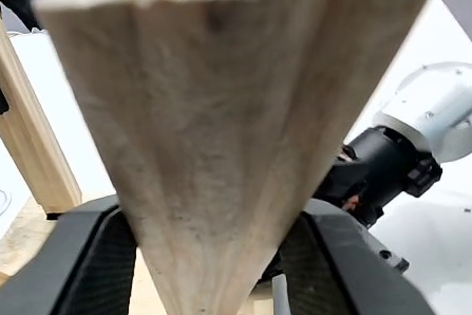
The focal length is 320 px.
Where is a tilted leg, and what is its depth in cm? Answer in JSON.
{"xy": [229, 92], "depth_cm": 4.6}
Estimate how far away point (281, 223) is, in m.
0.075
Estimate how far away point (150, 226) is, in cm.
7.7
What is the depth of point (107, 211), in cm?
7.4
